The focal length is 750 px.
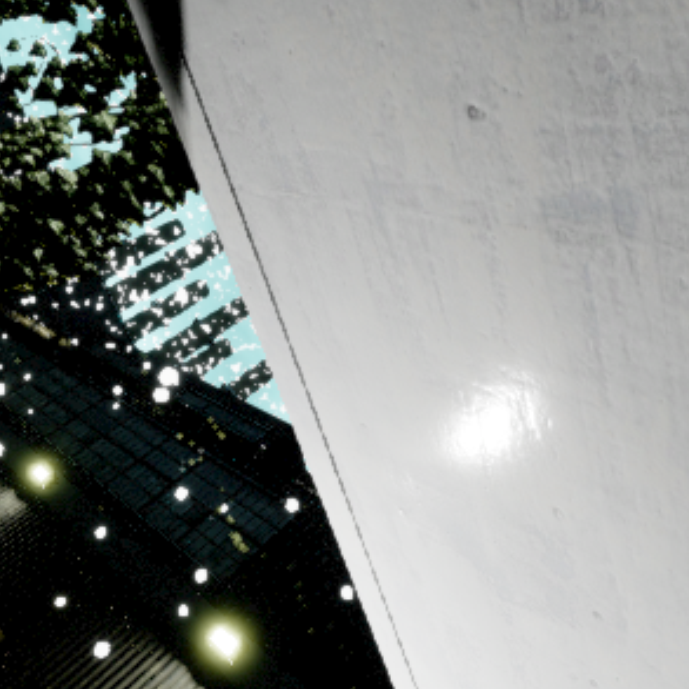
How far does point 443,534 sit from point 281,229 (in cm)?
157

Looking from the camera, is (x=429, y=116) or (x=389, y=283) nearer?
(x=429, y=116)

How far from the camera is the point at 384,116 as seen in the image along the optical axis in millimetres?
2253

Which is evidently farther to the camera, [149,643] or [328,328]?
[149,643]

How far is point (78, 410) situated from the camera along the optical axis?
53.4 ft

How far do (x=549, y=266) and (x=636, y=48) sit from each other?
0.71 meters

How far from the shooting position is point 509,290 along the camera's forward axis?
7.49 ft

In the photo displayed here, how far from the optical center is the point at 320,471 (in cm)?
414

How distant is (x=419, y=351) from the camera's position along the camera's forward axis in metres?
2.84

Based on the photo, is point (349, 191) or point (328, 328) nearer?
point (349, 191)

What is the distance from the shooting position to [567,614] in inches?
122

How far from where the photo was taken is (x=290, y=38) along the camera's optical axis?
7.79 feet

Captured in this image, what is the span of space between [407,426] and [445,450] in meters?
0.20

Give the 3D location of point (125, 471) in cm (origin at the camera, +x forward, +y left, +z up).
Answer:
(1399, 375, -210)

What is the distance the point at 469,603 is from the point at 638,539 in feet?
4.53

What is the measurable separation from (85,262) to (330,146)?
127 cm

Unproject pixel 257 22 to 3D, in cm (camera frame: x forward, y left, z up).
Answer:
(245, 29, 110)

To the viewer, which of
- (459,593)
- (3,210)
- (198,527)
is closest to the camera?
(3,210)

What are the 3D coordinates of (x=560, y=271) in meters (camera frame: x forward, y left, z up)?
(2.08, -0.62, 0.21)

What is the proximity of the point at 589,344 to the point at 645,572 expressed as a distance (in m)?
0.91

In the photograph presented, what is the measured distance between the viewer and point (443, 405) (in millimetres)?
2923

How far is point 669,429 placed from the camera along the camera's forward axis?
2119 millimetres

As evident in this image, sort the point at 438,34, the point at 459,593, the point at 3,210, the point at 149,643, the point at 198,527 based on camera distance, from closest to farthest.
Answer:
the point at 438,34
the point at 3,210
the point at 459,593
the point at 149,643
the point at 198,527
